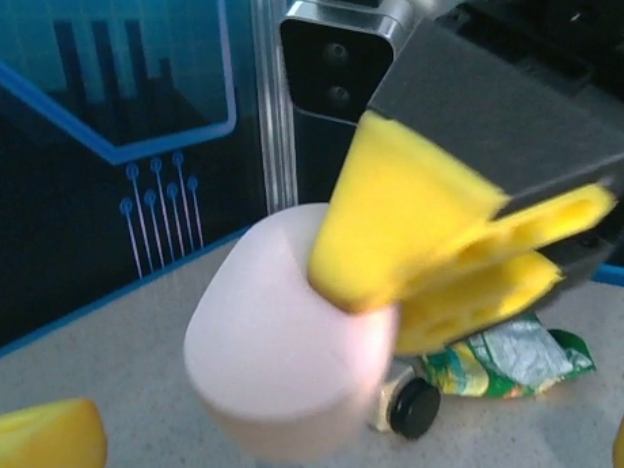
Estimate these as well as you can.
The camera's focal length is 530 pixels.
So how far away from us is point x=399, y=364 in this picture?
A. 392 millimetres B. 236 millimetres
A. 392 millimetres
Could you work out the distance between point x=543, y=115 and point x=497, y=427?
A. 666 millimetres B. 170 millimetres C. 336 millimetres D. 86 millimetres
C. 336 millimetres
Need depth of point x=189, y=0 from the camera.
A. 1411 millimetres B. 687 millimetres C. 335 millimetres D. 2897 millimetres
B. 687 millimetres
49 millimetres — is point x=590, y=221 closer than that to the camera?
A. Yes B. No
B. No
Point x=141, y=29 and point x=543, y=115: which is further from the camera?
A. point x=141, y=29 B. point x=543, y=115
A. point x=141, y=29
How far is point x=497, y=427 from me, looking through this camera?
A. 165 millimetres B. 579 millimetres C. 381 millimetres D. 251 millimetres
C. 381 millimetres
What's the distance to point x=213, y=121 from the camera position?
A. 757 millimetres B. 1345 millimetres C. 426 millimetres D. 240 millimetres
A. 757 millimetres
